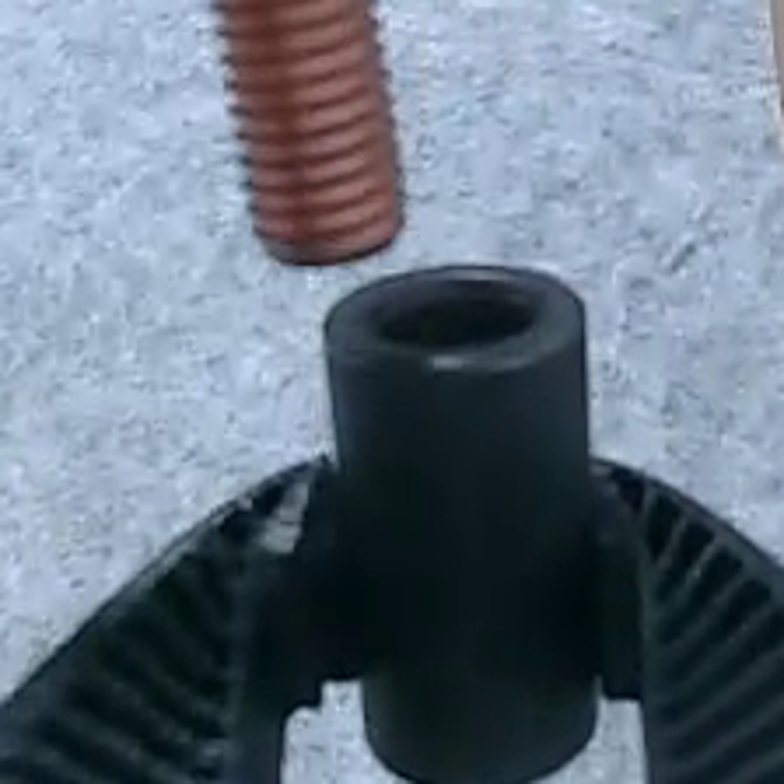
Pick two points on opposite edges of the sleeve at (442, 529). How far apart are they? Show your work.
Physical span ≈ 2.0 cm
Edge pixels: (334, 535), (593, 522)
Span in the image = √((593 − 334)² + (535 − 522)²) = 259 px
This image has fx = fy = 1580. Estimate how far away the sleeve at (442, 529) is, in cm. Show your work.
Distance from the camera = focal length × physical span ÷ span in the image = 1580 × 2.0 ÷ 259 = 12.2 cm
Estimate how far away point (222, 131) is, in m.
0.362
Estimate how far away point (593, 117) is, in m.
0.344
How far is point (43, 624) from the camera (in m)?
0.278
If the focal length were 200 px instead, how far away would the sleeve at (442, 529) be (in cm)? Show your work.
Distance from the camera = focal length × physical span ÷ span in the image = 200 × 2.0 ÷ 259 = 1.5 cm
